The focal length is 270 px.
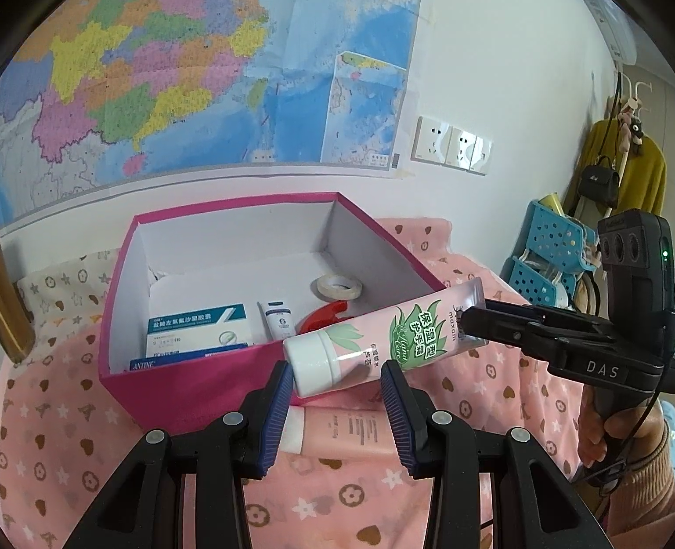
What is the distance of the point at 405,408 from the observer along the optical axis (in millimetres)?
79

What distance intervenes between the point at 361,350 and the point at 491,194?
66.2 centimetres

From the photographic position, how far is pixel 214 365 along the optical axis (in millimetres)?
146

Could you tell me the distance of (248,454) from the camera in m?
0.062

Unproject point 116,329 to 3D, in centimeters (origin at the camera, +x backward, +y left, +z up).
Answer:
(-15.9, 17.6, -3.9)

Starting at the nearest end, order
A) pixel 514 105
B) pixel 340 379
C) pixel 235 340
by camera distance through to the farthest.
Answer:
pixel 340 379 < pixel 235 340 < pixel 514 105

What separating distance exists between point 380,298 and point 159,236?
0.301 metres

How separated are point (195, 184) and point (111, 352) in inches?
10.42

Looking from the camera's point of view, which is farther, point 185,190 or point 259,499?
point 185,190

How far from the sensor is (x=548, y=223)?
67.6 centimetres

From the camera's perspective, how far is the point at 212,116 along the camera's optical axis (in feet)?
0.933

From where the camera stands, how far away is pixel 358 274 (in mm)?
380

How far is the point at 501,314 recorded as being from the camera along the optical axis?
5.43 inches

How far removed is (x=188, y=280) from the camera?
33.7cm

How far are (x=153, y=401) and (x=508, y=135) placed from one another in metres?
0.804

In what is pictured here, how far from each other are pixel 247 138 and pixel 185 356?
0.289 metres

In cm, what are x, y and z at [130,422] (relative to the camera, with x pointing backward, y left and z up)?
(-16.8, 19.6, -13.3)

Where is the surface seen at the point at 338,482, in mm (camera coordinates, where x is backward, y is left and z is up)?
(-173, -1, -168)

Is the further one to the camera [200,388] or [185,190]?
[185,190]

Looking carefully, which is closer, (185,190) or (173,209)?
(173,209)

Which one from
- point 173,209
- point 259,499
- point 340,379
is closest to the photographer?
point 340,379

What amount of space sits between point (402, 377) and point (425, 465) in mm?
42

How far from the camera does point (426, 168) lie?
48.1 cm
